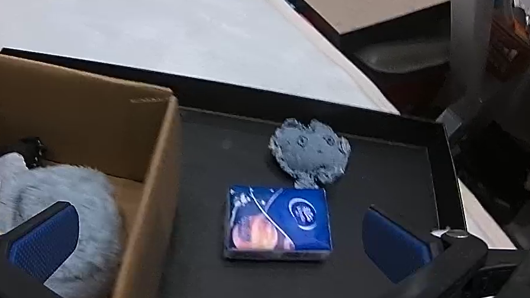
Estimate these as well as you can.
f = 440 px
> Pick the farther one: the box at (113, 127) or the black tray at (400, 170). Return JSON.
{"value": "black tray"}
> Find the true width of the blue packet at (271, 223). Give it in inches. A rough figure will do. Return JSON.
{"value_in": 3}
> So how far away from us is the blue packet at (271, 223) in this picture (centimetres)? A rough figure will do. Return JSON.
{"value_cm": 29}
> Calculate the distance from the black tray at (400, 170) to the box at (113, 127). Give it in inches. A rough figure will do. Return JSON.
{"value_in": 10}
